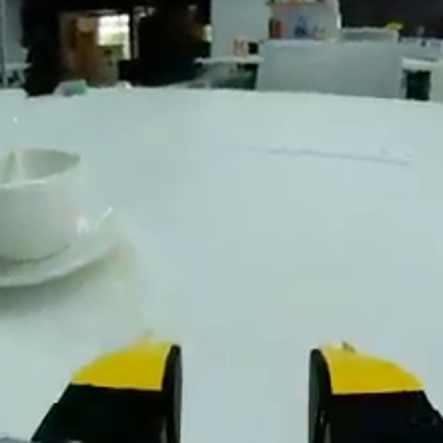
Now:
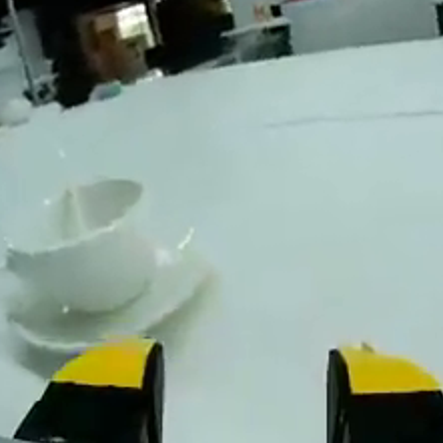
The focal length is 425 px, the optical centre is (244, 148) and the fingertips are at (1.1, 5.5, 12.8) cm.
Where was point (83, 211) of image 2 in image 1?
[23, 167]
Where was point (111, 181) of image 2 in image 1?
[55, 151]
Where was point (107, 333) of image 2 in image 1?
[21, 277]
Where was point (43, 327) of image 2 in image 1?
out of view
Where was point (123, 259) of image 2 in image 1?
[47, 215]
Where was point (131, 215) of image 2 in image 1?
[63, 178]
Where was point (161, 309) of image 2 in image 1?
[71, 265]
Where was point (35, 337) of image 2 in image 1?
out of view
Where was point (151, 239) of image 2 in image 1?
[78, 207]
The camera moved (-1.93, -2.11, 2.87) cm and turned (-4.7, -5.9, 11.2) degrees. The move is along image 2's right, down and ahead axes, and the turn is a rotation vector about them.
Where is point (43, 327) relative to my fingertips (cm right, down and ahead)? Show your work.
Same point in image 1: out of view, so can't triangulate
Estimated depth: about 22.2 cm
Right of the camera: about -12.3 cm
Down from the camera: about 10.9 cm
Offset = (right, down, depth) - fingertips = (-12.3, 10.9, 22.2) - (1.1, 5.5, 12.8) = (-13.4, 5.4, 9.4) cm
Between the fingers? no
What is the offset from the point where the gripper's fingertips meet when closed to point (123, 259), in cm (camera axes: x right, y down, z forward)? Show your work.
Same point in image 1: (47, 215)
Lens distortion: significant, but it mostly cancels in the depth
Without the rotation = (47, 215) rotated by (4.7, 5.9, -11.2) degrees = (112, 209)
Disparity in y = 209 - 259 = -50 px
Pixels from centre = 209 - 148 = 61 px
Depth = (focal length * move down - pixels from centre * move ahead) / disparity = (425 * (-2.11) - 61 * 2.87) / (-50) = (-896.75 - 175.07) / (-50) = -1071.82 / (-50) = 21.4 cm
Right of the camera: about -6.4 cm
Down from the camera: about 5.9 cm
Offset = (right, down, depth) - fingertips = (-6.4, 5.9, 21.4) - (1.1, 5.5, 12.8) = (-7.5, 0.4, 8.6) cm
Between the fingers? no
